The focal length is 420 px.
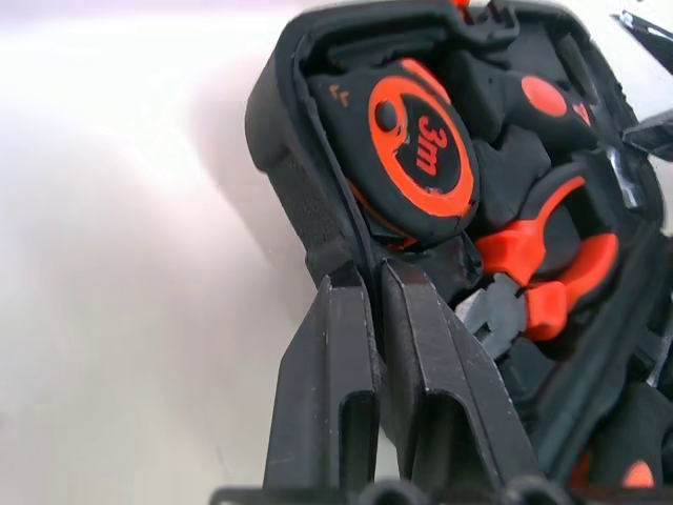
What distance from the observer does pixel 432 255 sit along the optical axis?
0.343ft

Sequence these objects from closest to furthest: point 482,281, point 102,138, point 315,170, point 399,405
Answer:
1. point 399,405
2. point 315,170
3. point 482,281
4. point 102,138

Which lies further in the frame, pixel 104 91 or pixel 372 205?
pixel 104 91

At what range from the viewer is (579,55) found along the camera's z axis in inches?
6.59

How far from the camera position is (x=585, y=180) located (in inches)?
5.49

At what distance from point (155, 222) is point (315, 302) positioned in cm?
8.3

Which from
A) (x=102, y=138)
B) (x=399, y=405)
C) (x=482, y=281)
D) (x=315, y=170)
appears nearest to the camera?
(x=399, y=405)

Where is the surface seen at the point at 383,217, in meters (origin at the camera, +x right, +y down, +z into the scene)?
(0.010, -0.008, 0.093)

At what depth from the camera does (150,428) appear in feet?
0.346

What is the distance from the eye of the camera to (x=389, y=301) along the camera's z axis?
0.244 ft

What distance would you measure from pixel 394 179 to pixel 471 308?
39 mm

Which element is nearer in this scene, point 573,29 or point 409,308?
point 409,308

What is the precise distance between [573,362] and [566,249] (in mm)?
38

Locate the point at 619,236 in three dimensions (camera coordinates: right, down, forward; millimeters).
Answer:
(98, -6, 142)

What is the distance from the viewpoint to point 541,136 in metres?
0.137

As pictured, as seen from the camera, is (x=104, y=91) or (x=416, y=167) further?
(x=104, y=91)

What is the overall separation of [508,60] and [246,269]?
0.113m

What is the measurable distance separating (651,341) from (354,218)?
0.122m

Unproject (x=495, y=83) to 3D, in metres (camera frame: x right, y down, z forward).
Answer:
(0.049, -0.053, 0.128)

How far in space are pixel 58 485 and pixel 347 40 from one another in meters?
0.123

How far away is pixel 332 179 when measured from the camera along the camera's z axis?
8.6cm

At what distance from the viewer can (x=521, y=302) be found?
0.115m

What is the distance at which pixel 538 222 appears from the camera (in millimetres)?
124
